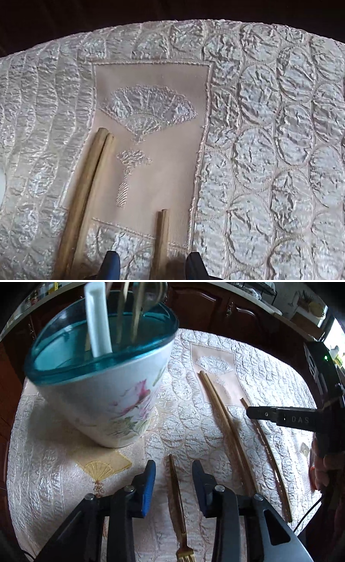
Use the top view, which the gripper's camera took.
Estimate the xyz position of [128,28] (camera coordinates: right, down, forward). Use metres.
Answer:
(-0.037, -0.105, 0.194)

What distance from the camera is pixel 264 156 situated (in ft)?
0.49

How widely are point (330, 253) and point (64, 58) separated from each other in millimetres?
268

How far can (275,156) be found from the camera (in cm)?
14.9

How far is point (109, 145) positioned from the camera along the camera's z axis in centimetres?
17.8

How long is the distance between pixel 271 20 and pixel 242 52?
2.064ft

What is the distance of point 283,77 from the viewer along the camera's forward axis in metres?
0.15

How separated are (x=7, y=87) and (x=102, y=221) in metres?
0.21

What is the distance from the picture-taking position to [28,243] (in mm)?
140

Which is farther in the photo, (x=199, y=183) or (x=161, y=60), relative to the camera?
(x=161, y=60)

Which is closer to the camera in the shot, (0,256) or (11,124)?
(0,256)

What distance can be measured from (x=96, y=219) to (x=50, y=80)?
0.503ft

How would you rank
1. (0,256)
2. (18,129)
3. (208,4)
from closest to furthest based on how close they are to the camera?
(0,256), (18,129), (208,4)

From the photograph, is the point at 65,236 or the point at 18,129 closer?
the point at 65,236

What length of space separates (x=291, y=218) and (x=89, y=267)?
0.436ft

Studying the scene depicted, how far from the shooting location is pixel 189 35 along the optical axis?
6.85 inches

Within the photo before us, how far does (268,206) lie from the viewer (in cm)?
13.3

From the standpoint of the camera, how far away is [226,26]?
0.17m

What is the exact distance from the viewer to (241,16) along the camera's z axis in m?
0.65

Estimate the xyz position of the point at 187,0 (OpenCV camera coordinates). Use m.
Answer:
(0.056, -0.447, 0.637)

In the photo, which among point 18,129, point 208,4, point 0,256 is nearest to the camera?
point 0,256

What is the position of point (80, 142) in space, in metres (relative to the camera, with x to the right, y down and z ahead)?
(-0.077, 0.000, 0.186)

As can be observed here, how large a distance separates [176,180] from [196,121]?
4.7cm
